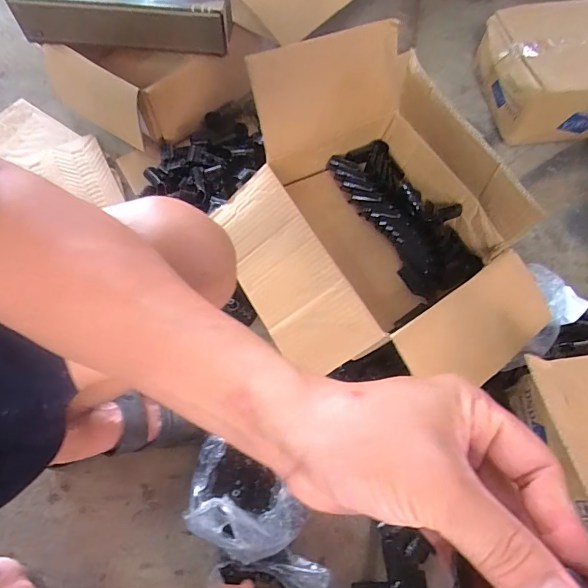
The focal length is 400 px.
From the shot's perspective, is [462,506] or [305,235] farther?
[305,235]

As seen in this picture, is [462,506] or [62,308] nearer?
[462,506]

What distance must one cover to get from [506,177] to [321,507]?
1.673 feet

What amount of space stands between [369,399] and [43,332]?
0.652ft

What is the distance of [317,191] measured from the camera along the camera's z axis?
2.314 feet

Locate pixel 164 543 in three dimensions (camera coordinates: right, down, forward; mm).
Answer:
(-187, 360, 580)

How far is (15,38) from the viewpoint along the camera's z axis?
3.389ft

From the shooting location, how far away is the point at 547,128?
0.934m

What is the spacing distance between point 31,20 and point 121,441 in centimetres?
81.2

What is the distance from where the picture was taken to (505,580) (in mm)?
155

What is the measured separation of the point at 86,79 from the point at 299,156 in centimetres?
52.9

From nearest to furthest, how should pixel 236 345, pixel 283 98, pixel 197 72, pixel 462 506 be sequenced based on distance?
1. pixel 462 506
2. pixel 236 345
3. pixel 283 98
4. pixel 197 72

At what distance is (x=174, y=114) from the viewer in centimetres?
84.6

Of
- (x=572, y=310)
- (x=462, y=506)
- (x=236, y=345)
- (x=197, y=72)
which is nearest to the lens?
(x=462, y=506)

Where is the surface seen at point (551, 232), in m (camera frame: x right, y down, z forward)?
(0.552, -0.131, 0.863)

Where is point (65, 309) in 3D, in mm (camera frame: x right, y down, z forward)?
(-130, 9, 229)

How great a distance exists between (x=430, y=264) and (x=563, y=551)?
0.550 m

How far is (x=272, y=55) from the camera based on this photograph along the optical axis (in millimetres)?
516

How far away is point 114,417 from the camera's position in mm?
571

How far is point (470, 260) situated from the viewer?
69.1 cm

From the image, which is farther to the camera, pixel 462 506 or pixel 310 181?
pixel 310 181

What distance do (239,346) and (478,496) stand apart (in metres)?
0.126

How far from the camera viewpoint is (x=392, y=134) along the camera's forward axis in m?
0.730
